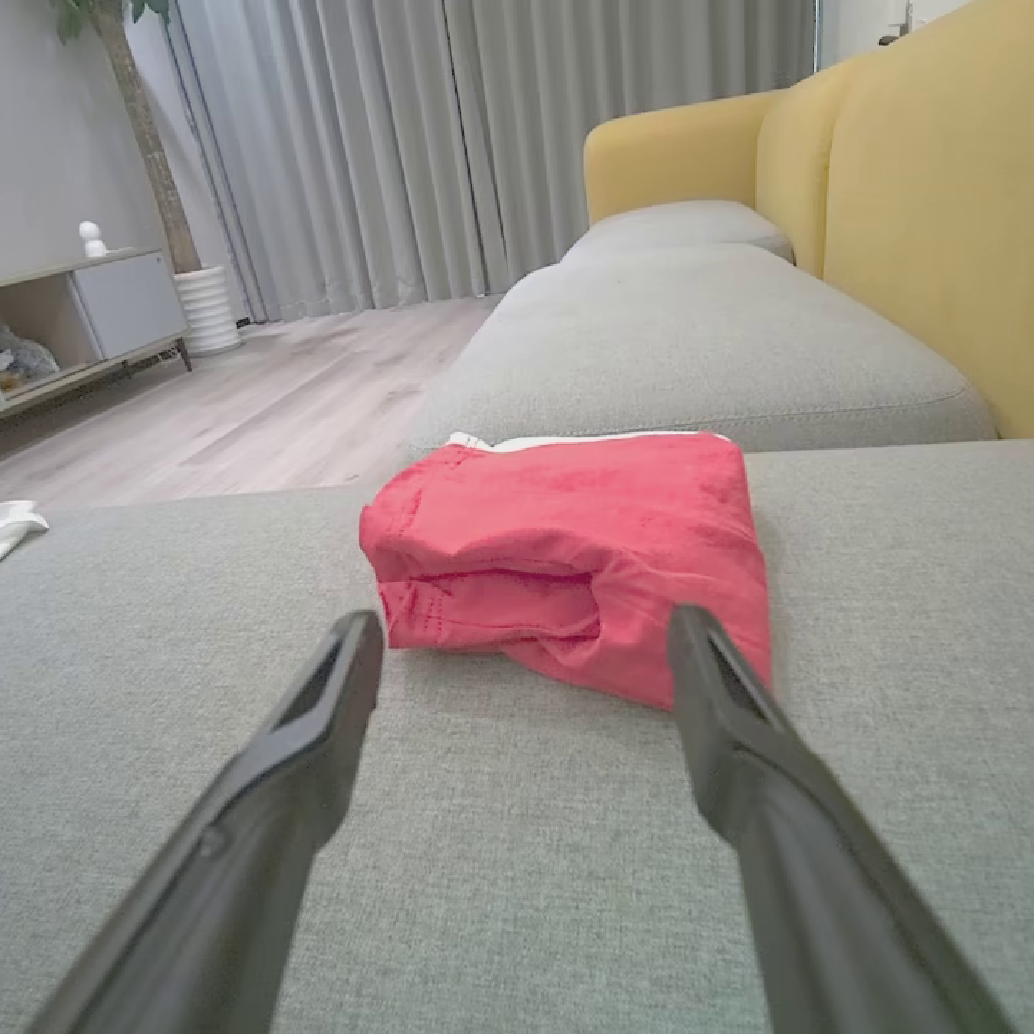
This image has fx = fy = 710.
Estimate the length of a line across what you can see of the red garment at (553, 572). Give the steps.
True size ≈ 14.7 cm
Edges: (377, 575), (765, 569)
Apparent size = √((765 − 377)² + (575 − 569)²) = 388 px
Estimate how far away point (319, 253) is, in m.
3.772
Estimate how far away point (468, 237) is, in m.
3.603
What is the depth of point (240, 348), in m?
3.358
